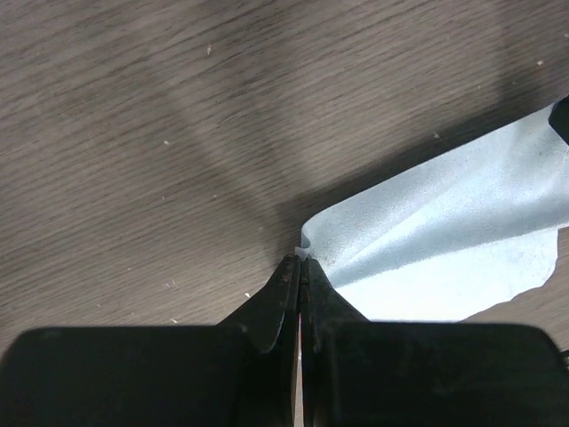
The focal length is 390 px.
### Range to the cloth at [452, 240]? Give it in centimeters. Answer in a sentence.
The cloth at [452, 240] is at a depth of 17.3 cm.

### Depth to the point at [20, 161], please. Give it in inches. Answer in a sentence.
In this image, the depth of the point at [20, 161] is roughly 4.9 in.

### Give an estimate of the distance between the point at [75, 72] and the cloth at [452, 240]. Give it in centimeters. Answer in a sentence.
Going straight from the point at [75, 72] to the cloth at [452, 240] covers 15.9 cm.

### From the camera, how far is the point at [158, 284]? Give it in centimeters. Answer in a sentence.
The camera is separated from the point at [158, 284] by 16.1 cm.

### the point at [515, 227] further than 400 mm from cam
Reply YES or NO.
NO

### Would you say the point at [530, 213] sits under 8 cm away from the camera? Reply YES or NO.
NO

